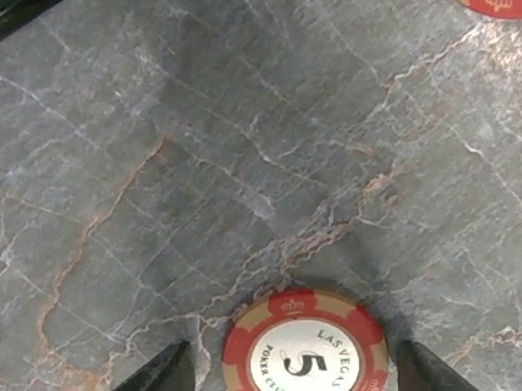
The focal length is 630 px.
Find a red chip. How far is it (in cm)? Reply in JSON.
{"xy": [304, 354], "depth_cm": 14.6}
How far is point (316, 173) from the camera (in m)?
0.130
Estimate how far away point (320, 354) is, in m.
0.146
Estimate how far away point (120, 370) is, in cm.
15.3
